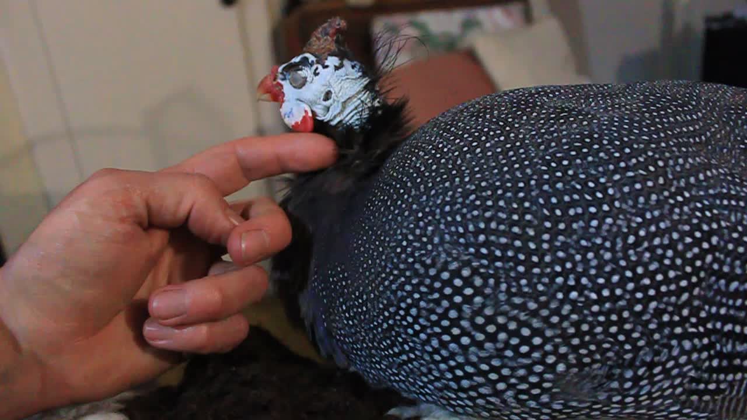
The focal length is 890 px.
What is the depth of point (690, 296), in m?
0.959
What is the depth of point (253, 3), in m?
2.372
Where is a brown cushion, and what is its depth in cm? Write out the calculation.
Location: (439, 84)
Endpoints: (387, 95), (487, 74)
Span in pixels = √((487 - 387)² + (95 - 74)²) = 102 px
Physical span ≈ 24.0 cm
Depth = focal length · physical span / span in pixels = 890 · 24.0 / 102 = 209.4 cm
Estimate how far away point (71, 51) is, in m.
2.131
